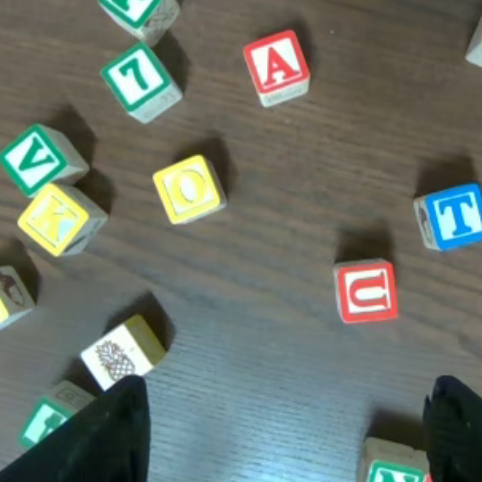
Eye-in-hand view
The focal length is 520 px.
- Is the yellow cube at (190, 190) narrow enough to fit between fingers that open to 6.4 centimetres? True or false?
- true
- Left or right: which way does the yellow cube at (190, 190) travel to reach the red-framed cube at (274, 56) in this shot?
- right
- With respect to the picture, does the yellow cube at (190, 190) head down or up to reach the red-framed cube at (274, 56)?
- up
